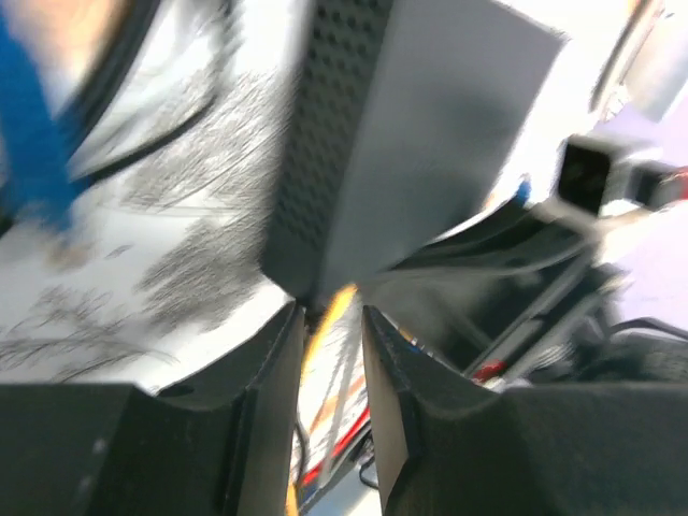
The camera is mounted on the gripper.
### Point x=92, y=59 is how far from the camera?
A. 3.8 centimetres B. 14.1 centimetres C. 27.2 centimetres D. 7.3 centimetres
D

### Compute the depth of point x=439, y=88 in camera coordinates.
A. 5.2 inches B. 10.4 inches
A

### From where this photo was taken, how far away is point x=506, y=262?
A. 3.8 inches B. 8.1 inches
B

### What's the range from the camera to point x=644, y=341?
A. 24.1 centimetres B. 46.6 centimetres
A

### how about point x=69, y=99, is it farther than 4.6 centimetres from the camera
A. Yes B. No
A

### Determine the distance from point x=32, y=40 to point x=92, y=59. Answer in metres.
0.009 metres

